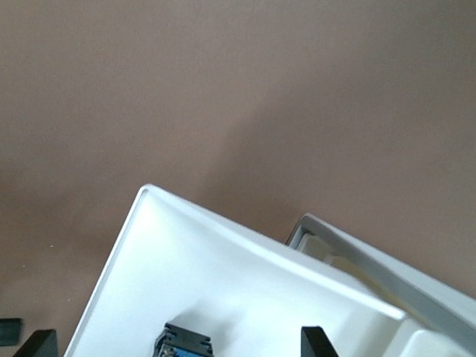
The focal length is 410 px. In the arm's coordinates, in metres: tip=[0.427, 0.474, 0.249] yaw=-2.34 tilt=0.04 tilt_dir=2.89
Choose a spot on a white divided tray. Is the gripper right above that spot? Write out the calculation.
White divided tray: at (186, 267)
Spot straight below the gripper: (184, 255)
Error right in the image ≈ 0.001 m
Error up in the image ≈ -0.009 m
Image right, in the arm's axes = (cos(yaw), sin(yaw)) = (cos(-2.34), sin(-2.34)) = (-0.696, -0.718)
Image up, in the arm's axes = (-sin(yaw), cos(yaw)) = (0.718, -0.696)
Move = error right × image right + error up × image up = 0.001 × (-0.696, -0.718) + (-0.009) × (0.718, -0.696) = (-0.007, 0.006) m
Target = tip + move = (0.427, 0.474) + (-0.007, 0.006) = (0.420, 0.480) m
Length of the move = √((-0.007)² + 0.006²) = 0.009 m
Lined up (within 0.02 m)? 0.009 < 0.02, so yes
